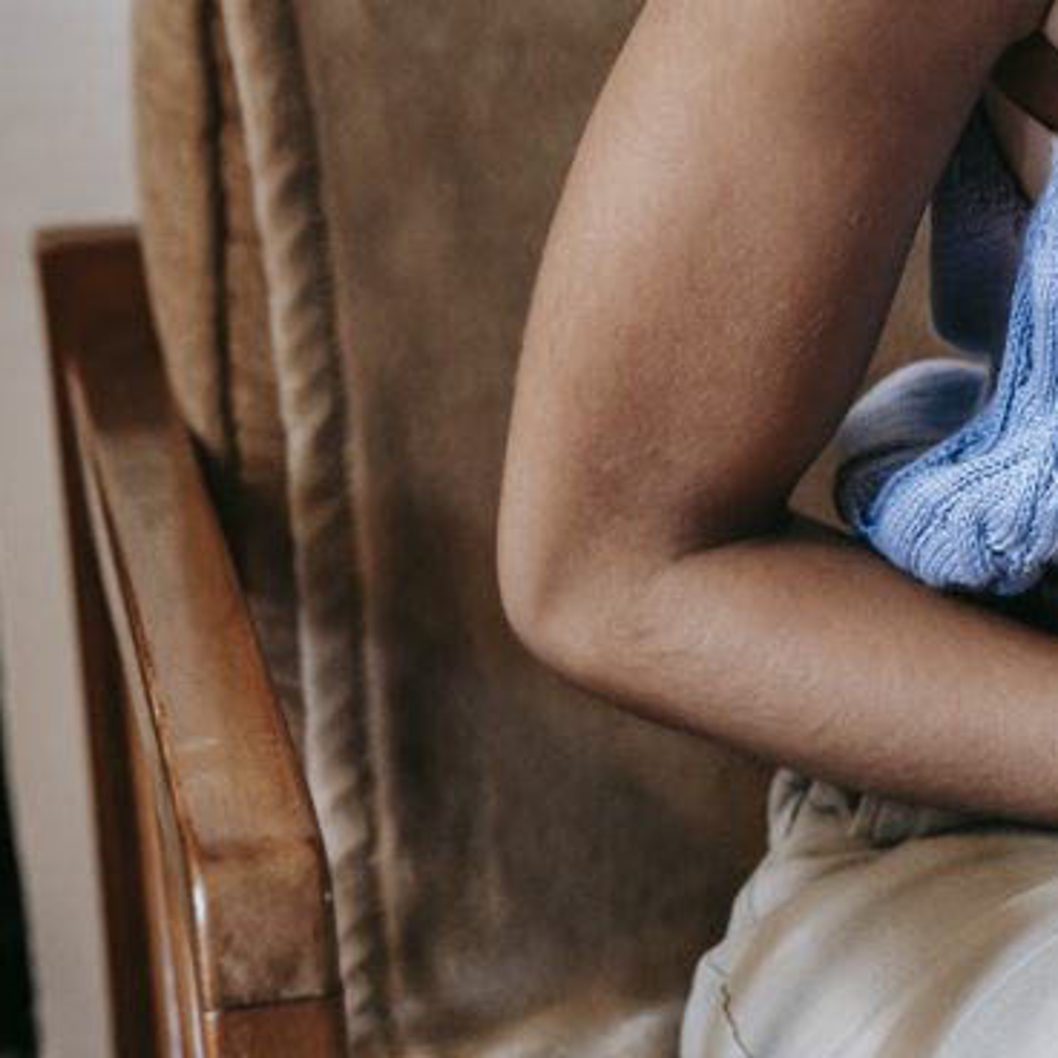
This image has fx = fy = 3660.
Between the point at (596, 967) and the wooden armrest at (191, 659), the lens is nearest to the wooden armrest at (191, 659).
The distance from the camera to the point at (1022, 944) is 1089 mm.
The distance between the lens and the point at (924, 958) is 1117 mm.
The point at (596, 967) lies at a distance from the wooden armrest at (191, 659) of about 306 mm.
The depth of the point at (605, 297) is 1106 mm.
